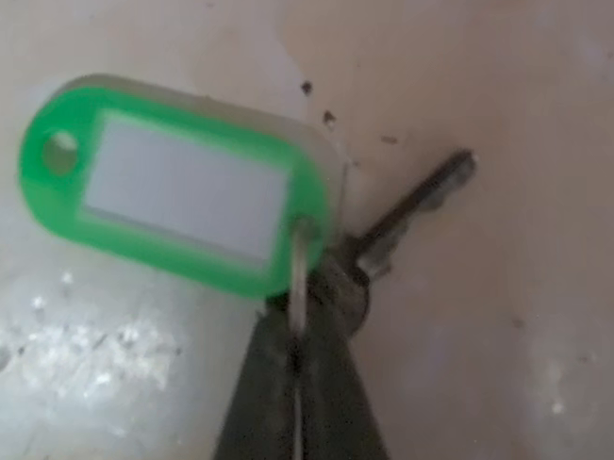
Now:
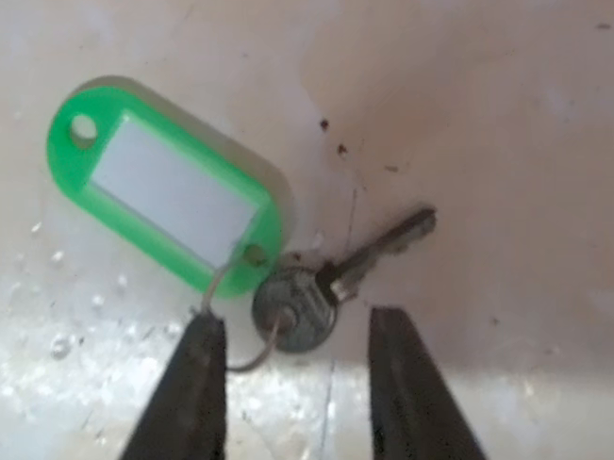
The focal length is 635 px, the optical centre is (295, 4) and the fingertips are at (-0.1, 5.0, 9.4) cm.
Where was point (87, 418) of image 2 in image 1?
[30, 441]
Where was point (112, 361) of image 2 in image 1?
[58, 374]
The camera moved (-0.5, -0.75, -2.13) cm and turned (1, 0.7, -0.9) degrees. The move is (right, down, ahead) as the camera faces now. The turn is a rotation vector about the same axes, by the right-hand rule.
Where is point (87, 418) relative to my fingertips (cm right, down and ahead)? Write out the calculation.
Same point in image 1: (30, 441)
Lens distortion: small
Corrected for the turn = (30, 441) rotated by (-1, -0.7, 0.9) degrees = (10, 456)
Parallax in x = 10 − 87 = -77 px
Pixels from centre = 10 − 295 = -285 px
Depth = (focal length × move right − pixels from centre × move ahead) ÷ parallax = (635 × (-0.5) − (-285) × (-2.13)) ÷ (-77) = (-317.5 − 607.05) ÷ (-77) = -924.55 ÷ (-77) = 12.0 cm
Right of the camera ≈ -4.0 cm
Down from the camera ≈ 7.3 cm
From the fingertips = (right, down, depth) − fingertips = (-4.0, 7.3, 12.0) − (-0.1, 5.0, 9.4) = (-3.9, 2.3, 2.6) cm
Is that point where the fingertips would close? no
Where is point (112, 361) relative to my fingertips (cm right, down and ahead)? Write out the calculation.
Same point in image 1: (58, 374)
Lens distortion: small
Corrected for the turn = (58, 374) rotated by (-1, -0.7, 0.9) degrees = (41, 387)
Parallax in x = 41 − 112 = -71 px
Pixels from centre = 41 − 295 = -254 px
Depth = (focal length × move right − pixels from centre × move ahead) ÷ parallax = (635 × (-0.5) − (-254) × (-2.13)) ÷ (-71) = (-317.5 − 541.02) ÷ (-71) = -858.52 ÷ (-71) = 12.1 cm
Right of the camera ≈ -3.5 cm
Down from the camera ≈ 6.4 cm
From the fingertips = (right, down, depth) − fingertips = (-3.5, 6.4, 12.1) − (-0.1, 5.0, 9.4) = (-3.4, 1.4, 2.7) cm
Is that point where the fingertips would close? no
